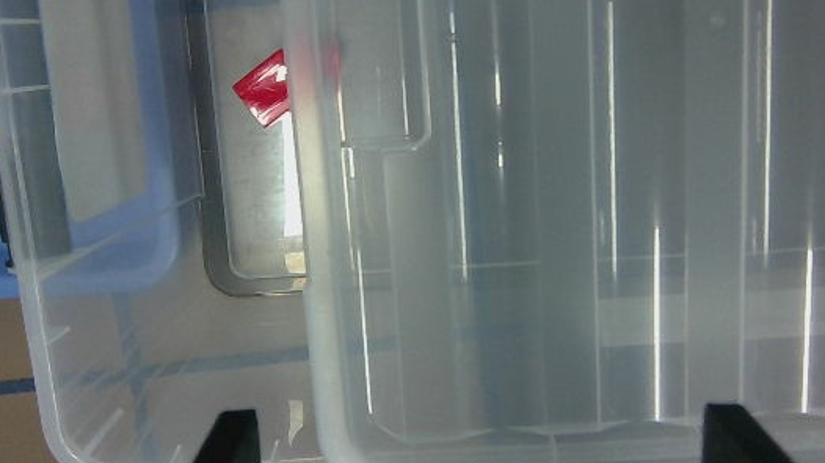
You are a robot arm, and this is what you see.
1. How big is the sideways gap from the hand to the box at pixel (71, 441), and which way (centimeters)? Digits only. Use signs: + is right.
-15.9
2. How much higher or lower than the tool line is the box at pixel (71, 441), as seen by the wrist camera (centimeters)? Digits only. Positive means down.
7.5
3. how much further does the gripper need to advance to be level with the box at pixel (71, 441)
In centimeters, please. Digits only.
13.4
